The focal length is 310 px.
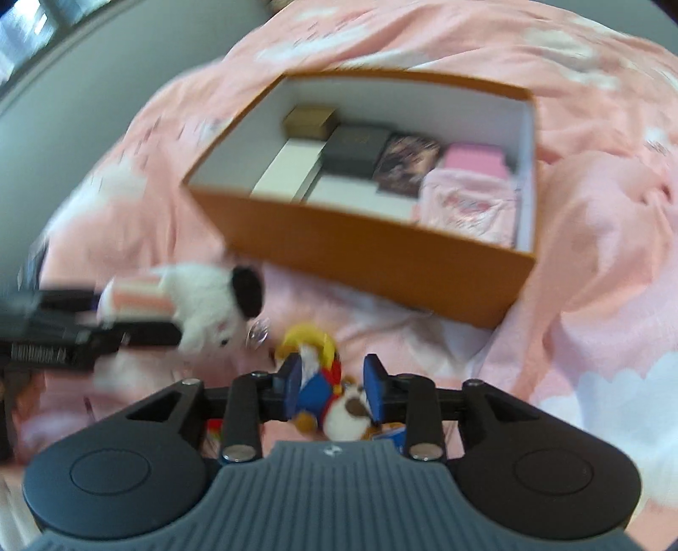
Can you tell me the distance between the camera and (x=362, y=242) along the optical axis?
22.7cm

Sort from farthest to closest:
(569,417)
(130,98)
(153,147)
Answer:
(130,98)
(153,147)
(569,417)

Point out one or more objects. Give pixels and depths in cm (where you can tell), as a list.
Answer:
- brown-and-white toy (348,413)
- orange box (382,259): 23.6 cm
- pink pouch (470,204): 25.7 cm

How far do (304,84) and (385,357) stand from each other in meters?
0.340

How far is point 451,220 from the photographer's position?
262 millimetres

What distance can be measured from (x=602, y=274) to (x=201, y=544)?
0.257m

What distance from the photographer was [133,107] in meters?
1.095

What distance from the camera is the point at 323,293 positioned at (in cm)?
30.6

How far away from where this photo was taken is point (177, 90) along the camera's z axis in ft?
1.625

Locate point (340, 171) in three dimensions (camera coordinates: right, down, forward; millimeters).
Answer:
(9, -139, 373)

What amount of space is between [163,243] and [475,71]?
1.623 ft

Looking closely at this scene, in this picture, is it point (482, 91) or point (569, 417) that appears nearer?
point (569, 417)

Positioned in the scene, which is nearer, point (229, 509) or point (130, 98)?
point (229, 509)

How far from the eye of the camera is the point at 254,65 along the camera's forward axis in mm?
484

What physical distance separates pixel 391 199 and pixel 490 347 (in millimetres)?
194

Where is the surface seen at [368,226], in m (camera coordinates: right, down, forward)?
(0.023, -0.039, 0.208)

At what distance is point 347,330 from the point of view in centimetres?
28.5

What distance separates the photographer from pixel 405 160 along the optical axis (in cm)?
33.5
